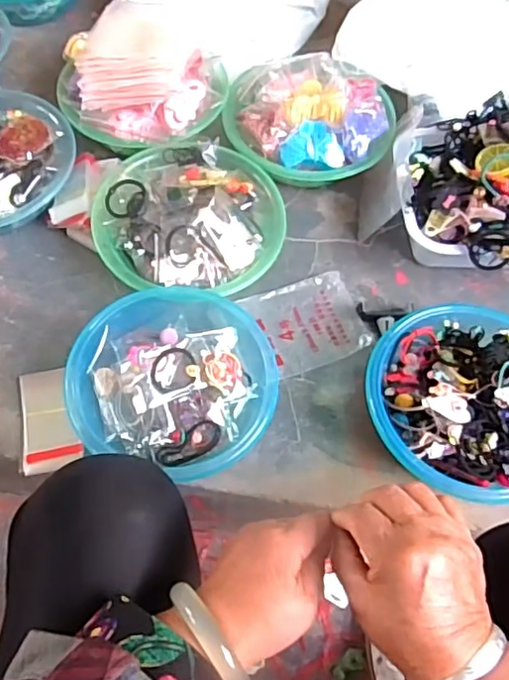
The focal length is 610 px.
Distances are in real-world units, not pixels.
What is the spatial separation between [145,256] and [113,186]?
0.354ft

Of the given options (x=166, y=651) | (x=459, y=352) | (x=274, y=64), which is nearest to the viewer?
(x=166, y=651)

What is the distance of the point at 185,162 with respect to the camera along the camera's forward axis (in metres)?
0.803

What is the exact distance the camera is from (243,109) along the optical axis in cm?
86.2

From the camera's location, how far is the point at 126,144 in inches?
31.92

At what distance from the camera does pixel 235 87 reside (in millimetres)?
884

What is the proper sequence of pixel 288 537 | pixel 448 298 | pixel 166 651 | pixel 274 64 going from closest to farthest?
pixel 166 651
pixel 288 537
pixel 448 298
pixel 274 64

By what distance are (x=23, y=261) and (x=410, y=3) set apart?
28.21 inches

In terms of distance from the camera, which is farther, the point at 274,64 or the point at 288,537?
the point at 274,64

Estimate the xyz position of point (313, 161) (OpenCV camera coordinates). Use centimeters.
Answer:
(7.7, -23.6, 81.2)

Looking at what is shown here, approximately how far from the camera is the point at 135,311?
27.28 inches

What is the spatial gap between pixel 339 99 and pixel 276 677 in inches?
29.12

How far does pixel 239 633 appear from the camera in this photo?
35.0 centimetres

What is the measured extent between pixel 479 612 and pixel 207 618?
158 mm

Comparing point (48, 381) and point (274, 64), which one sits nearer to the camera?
point (48, 381)

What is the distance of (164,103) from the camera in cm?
80.1

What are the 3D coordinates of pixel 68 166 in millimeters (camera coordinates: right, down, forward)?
(-249, -232, 807)

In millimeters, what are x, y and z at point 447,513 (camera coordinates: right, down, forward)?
(119, 108, 384)

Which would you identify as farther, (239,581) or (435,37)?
(435,37)

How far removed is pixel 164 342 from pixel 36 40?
65.7 cm

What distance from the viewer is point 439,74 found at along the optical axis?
37.78 inches

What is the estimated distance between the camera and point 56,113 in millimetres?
820

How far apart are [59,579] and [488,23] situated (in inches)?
39.68
